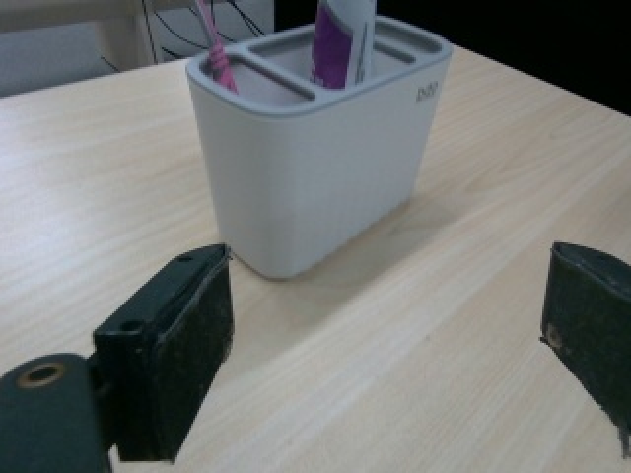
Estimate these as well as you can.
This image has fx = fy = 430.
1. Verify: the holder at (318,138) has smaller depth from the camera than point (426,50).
yes
